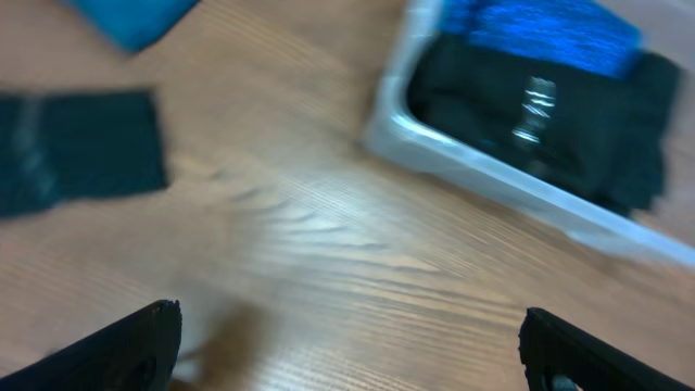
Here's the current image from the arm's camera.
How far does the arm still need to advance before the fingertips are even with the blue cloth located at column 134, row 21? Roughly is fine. 27 centimetres
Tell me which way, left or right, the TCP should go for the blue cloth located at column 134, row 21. Left
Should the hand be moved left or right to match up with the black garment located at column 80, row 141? Left
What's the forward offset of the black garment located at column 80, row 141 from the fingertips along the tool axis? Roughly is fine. 21 centimetres
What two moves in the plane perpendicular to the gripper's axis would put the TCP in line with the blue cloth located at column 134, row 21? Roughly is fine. Left 19 centimetres, up 8 centimetres
